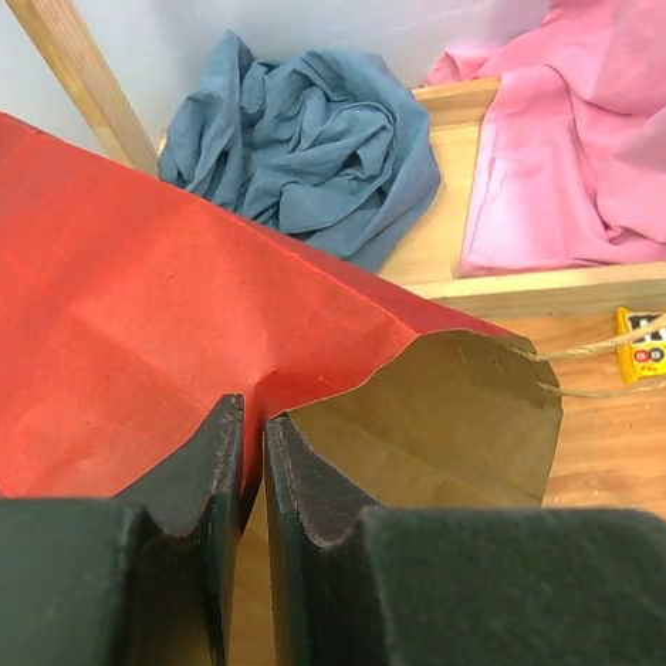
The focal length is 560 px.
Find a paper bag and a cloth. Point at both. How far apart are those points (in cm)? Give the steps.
Paper bag: at (98, 301), depth ~ 19.4 cm
Cloth: at (310, 145), depth ~ 49.6 cm
Gap in the image plane ~ 19.5 cm
Depth gap = 49.6 - 19.4 = 30.2 cm
Total distance = sqrt(gap in the image plane**2 + depth gap**2) = sqrt(19.5**2 + 30.2**2) = 35.9 cm
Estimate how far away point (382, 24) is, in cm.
54.4
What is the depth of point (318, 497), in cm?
8.4
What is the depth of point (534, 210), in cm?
51.3
